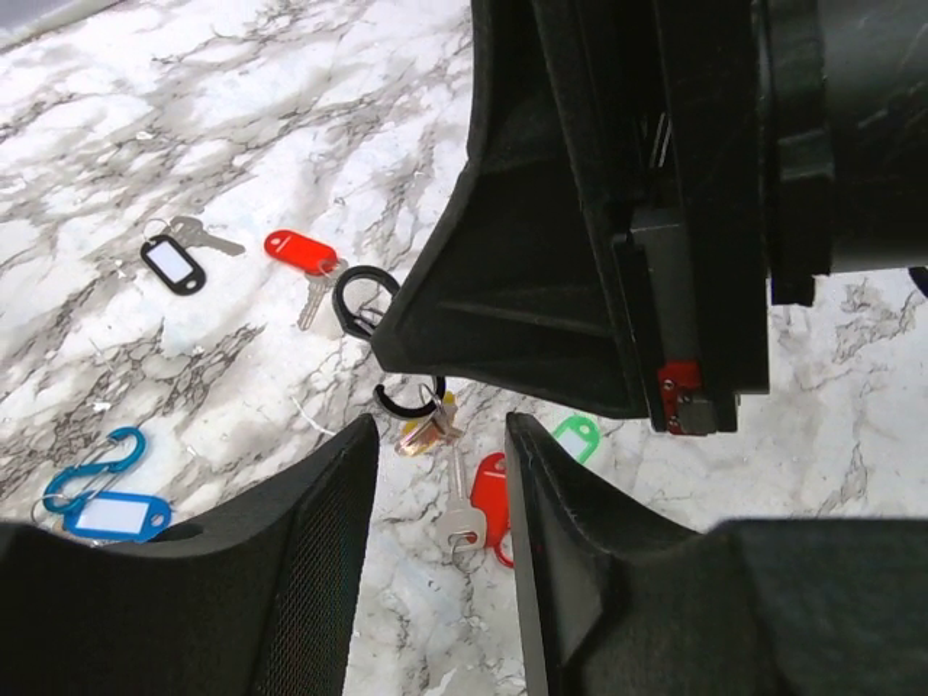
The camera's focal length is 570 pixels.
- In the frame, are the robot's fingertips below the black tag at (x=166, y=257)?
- Yes.
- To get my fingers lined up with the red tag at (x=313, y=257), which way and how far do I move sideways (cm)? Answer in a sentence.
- Centering the tool tip on the red tag at (x=313, y=257) calls for a sideways translation of 8.6 cm left.
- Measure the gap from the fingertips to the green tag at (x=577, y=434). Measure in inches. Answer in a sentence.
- The green tag at (x=577, y=434) is located 6.8 in from the end effector's fingertips.
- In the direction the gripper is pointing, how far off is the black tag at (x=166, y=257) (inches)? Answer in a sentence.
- The remaining forward travel before the fingers are even with the black tag at (x=166, y=257) is 7.3 in.
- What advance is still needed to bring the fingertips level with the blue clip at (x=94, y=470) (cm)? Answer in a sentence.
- Ignoring sideways offset, the blue clip at (x=94, y=470) is ahead of the fingertips along the tool axis by 5.4 cm.
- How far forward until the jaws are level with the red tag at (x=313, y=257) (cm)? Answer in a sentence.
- Only counting the approach direction, the red tag at (x=313, y=257) is forward of the fingertip plane by 18.9 cm.
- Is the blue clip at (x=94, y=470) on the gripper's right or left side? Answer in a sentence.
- Relative to the end effector, the blue clip at (x=94, y=470) falls on the left.
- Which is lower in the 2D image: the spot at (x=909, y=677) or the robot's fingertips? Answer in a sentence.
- The spot at (x=909, y=677) is lower in the 2D image.
